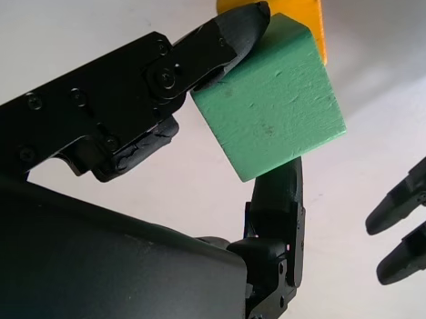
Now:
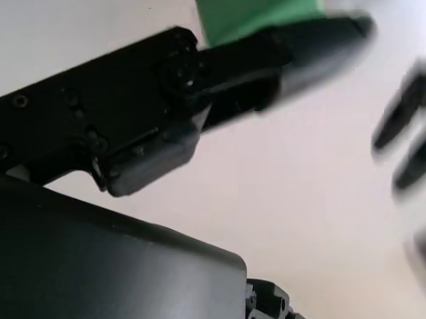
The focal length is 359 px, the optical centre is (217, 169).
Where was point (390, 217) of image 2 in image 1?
[375, 308]
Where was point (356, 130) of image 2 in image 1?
[359, 208]
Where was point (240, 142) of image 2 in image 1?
[238, 186]
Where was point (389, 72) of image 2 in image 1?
[404, 158]
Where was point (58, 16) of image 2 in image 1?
[92, 15]
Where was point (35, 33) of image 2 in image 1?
[66, 24]
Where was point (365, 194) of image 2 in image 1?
[354, 277]
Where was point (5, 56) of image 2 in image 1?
[32, 38]
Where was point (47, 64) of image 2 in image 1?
[69, 57]
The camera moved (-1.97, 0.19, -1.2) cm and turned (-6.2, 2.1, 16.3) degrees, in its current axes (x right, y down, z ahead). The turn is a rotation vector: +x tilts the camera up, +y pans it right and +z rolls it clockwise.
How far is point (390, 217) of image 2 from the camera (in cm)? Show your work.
Same point in image 1: (375, 308)
Lens distortion: small
With the camera's turn undone = (375, 308) rotated by (6.2, -2.1, -16.3) degrees = (381, 218)
Parallax in x = 381 - 390 = -9 px, too small to triangulate
Estimated depth ≈ 65.4 cm
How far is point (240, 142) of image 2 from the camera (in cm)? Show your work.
Same point in image 1: (238, 186)
Lens distortion: small
With the camera's turn undone = (238, 186) rotated by (6.2, -2.1, -16.3) degrees = (223, 143)
Parallax in x = 223 - 240 = -17 px
Pixels from centre = 223 - 217 = 6 px
Depth = (focal length × move right - pixels from centre × move ahead) / parallax = (359 × (-1.97) - 6 × (-1.2)) / (-17) = (-707.23 - (-7.2)) / (-17) = -700.03 / (-17) = 41.2 cm
